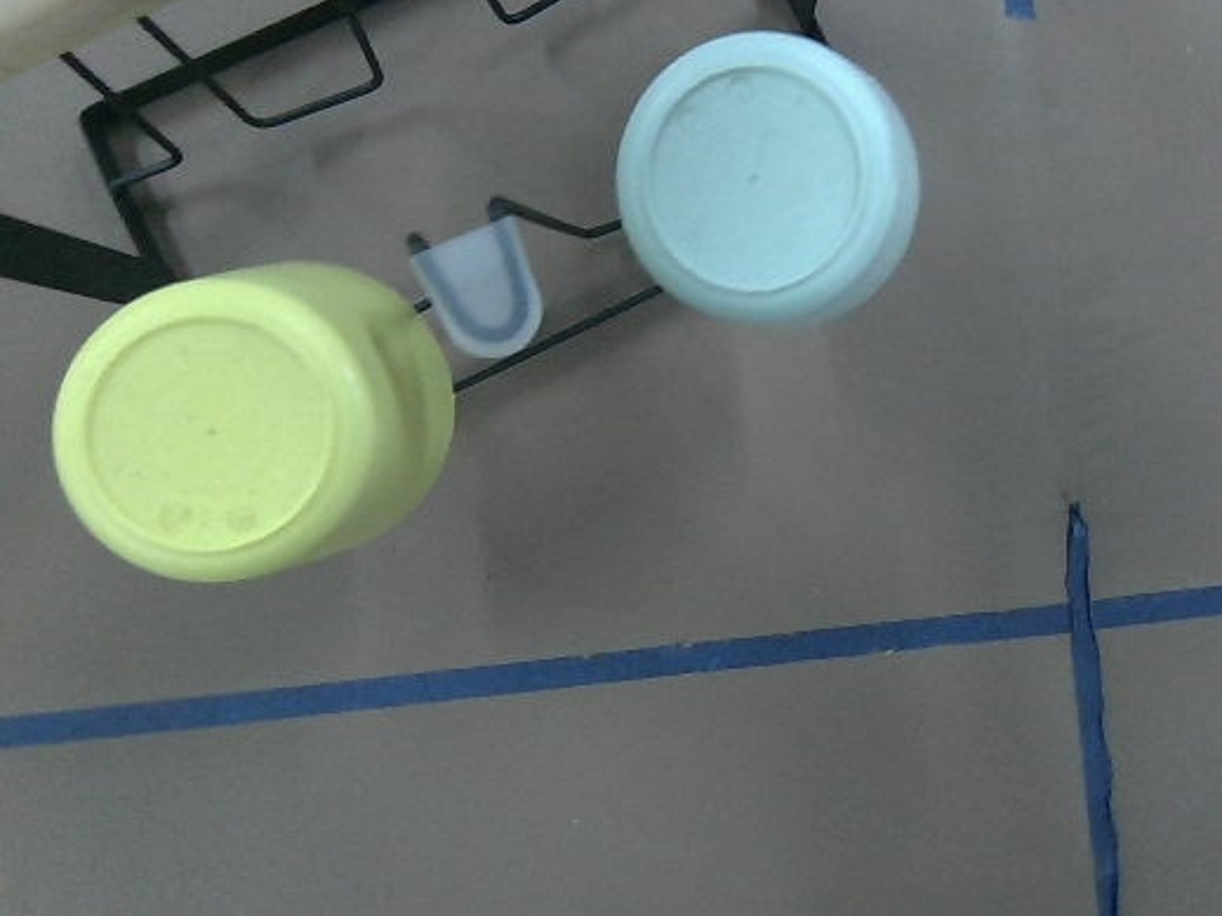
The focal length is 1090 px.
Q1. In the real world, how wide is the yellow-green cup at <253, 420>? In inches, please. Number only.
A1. 2.2

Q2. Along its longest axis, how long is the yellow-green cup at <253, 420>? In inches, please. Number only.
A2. 3.2

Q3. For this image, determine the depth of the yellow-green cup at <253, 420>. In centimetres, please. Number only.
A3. 20.6

